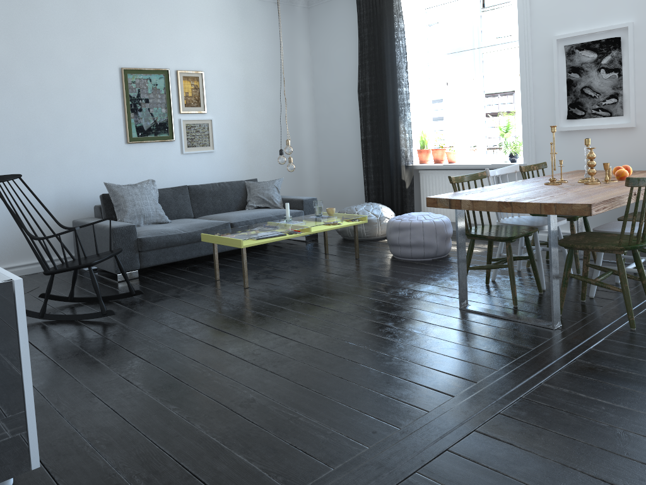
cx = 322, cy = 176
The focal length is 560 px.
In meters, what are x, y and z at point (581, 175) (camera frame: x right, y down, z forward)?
(2.06, 0.00, 4.42)

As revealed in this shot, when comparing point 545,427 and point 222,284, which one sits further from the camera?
point 222,284

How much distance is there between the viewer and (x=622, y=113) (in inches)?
191

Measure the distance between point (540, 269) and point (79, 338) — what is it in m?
3.03

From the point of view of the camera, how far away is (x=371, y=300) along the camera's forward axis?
3.82m

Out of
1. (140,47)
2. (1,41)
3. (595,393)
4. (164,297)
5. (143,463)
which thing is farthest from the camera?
(140,47)

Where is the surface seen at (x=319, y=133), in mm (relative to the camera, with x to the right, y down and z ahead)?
(-49, -598, 7801)

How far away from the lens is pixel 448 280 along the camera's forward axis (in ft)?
13.9

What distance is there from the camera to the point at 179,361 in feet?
9.56

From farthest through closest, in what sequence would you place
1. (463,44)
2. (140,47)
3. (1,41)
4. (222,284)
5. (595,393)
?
(463,44) > (140,47) > (1,41) > (222,284) > (595,393)

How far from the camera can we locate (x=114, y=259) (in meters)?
4.77

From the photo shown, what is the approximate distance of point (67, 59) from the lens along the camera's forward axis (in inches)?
221

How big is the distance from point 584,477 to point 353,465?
0.73 m

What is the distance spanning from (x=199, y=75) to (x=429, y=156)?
2925 millimetres

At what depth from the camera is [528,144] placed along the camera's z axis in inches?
216

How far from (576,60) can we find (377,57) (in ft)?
7.68

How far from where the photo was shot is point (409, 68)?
6.82 m

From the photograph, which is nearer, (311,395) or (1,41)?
(311,395)

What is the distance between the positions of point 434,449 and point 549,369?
2.89ft

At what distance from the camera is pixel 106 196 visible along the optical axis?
5516 mm

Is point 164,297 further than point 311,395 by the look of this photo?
Yes

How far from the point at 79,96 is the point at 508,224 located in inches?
171

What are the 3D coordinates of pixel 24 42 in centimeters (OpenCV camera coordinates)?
(-287, -128, 534)
